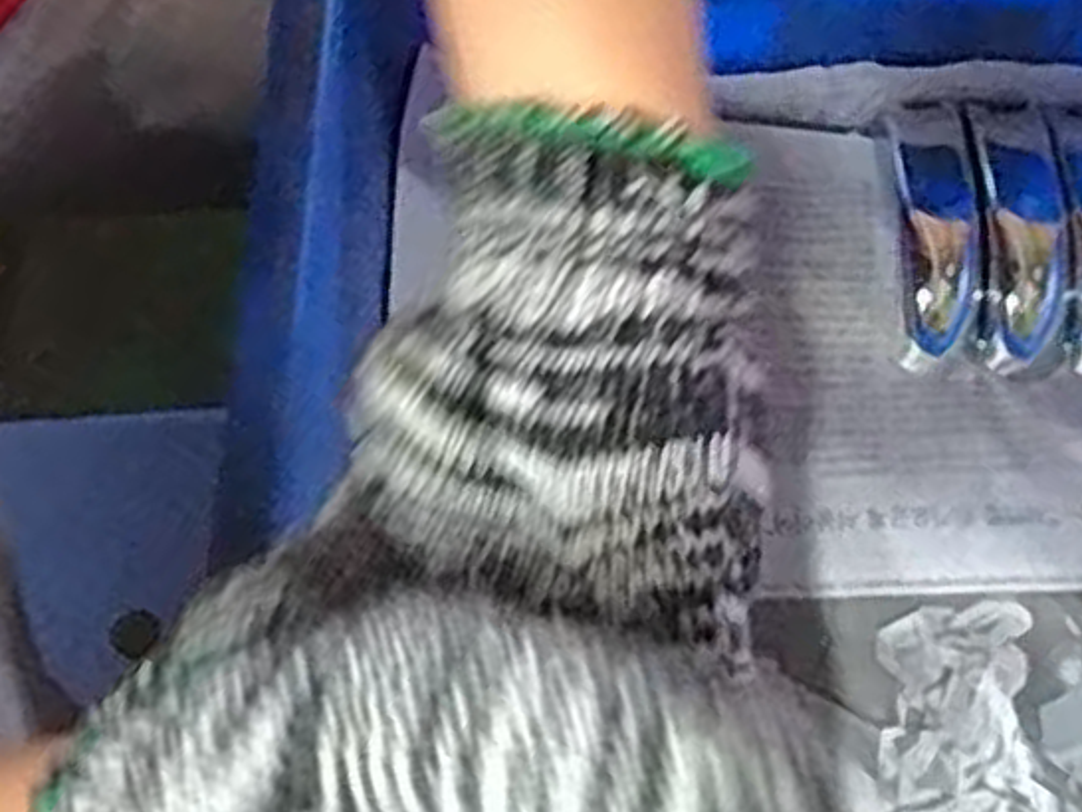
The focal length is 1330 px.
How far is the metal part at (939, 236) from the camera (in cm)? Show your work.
Edges: (927, 107), (948, 361)
Physical size ~ 10.0 cm
Size in pixels = sqrt((948 - 927)**2 + (361 - 107)**2) = 255 px
Depth = focal length * physical size / size in pixels = 1330 * 10.0 / 255 = 52.2 cm
